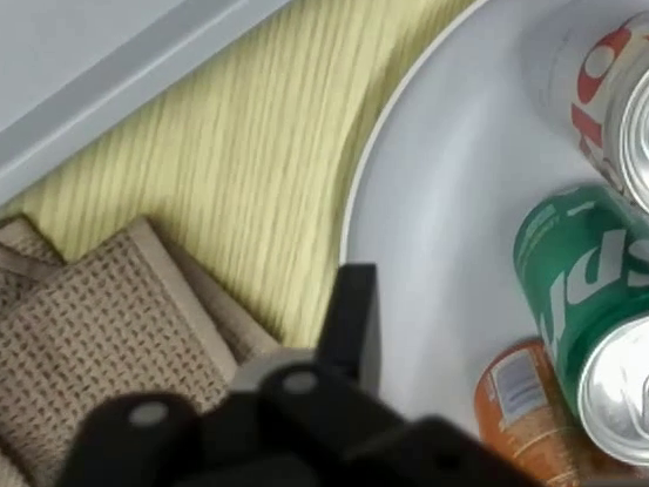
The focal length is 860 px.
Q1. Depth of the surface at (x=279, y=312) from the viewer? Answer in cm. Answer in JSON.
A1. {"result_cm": 35.3}

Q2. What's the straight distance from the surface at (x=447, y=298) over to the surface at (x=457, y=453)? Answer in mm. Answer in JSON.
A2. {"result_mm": 256}

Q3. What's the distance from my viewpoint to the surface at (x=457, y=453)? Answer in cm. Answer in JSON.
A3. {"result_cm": 9.1}

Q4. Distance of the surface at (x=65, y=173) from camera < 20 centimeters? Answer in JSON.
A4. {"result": false}

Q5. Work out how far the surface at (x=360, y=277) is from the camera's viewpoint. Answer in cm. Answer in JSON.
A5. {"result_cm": 15.0}

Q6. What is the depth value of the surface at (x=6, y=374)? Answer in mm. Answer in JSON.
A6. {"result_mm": 310}

